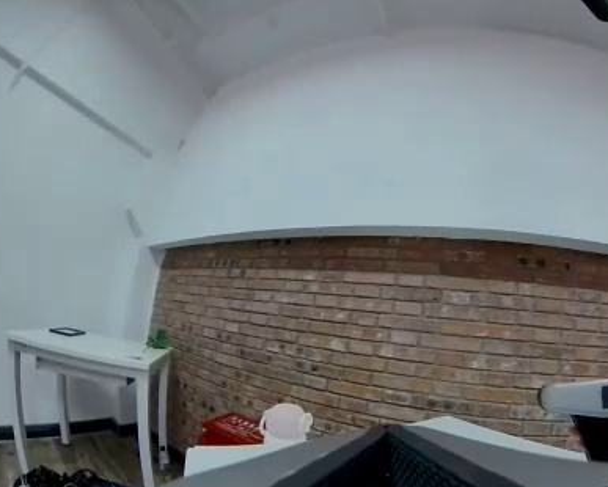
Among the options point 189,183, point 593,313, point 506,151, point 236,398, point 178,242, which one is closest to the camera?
point 593,313

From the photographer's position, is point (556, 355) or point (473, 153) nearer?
point (556, 355)

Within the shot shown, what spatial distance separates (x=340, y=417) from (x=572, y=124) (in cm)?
167.6

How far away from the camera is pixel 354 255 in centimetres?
104.0

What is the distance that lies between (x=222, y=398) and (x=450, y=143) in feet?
5.415

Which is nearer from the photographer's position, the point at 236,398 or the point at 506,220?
the point at 506,220

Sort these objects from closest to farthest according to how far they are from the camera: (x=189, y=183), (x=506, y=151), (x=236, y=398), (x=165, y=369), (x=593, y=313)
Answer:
(x=593, y=313)
(x=506, y=151)
(x=236, y=398)
(x=165, y=369)
(x=189, y=183)

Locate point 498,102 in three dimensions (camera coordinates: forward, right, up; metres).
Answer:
(0.846, 0.836, 0.740)

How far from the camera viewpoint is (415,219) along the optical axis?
2.675ft

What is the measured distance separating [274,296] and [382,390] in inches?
26.77

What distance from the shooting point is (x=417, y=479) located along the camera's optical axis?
0.176ft

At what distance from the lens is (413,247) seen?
911mm

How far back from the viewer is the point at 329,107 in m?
1.358

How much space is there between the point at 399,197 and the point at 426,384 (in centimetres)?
73.0

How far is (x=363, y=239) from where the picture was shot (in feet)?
3.438

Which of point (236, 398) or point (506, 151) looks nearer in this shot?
point (506, 151)

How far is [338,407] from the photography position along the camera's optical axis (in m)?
0.799

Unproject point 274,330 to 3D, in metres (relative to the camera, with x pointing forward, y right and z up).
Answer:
(1.103, -0.155, -0.403)

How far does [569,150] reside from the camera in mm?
596

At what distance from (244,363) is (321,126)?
4.252 feet

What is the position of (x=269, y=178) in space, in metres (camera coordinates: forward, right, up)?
(1.326, -0.187, 0.344)

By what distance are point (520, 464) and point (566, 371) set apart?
959 mm

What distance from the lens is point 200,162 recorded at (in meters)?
1.865
